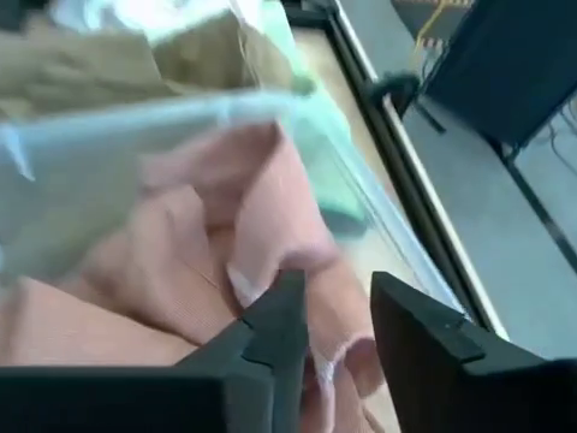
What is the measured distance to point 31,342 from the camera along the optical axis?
138 mm

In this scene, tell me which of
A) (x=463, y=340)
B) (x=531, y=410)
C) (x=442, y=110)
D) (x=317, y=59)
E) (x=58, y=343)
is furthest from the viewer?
(x=442, y=110)

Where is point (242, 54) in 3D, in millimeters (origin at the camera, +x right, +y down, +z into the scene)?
(-30, -105, 254)

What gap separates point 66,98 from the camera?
0.218 m

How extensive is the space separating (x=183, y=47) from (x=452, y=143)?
5.642 feet

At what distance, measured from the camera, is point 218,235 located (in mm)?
187

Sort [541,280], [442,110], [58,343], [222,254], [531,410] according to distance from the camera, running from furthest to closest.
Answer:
[442,110] > [541,280] > [222,254] > [58,343] > [531,410]

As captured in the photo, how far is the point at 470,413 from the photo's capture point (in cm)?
5.5

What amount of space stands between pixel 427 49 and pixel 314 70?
193.4cm

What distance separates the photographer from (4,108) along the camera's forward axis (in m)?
0.225

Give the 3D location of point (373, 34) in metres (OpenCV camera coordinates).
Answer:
(0.455, -0.974, 2.067)

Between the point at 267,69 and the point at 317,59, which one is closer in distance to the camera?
the point at 267,69

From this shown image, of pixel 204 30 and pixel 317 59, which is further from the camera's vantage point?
pixel 317 59

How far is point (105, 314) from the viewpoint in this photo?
15.5 centimetres

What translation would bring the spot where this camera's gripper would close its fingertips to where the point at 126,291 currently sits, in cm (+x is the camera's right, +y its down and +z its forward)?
(-8.2, 1.3, 5.8)

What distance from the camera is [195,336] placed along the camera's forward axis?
6.52 inches

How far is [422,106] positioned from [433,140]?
22.0cm

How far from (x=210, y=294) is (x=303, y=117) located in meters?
0.098

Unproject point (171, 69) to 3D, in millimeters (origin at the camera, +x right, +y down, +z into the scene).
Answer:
(-78, -99, 265)

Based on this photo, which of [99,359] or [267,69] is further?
[267,69]

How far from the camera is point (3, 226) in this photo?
258 millimetres

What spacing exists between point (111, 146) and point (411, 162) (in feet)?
0.938

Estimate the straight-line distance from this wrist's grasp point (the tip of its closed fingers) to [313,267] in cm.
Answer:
4.7

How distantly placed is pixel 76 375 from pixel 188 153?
6.17 inches

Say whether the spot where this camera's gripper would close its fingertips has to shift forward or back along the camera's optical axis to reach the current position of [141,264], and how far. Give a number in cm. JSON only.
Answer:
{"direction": "forward", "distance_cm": 5.8}

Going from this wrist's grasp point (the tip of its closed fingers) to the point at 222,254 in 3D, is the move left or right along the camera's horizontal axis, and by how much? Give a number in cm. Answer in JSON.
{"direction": "left", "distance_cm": 4.5}

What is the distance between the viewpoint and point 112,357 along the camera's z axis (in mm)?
148
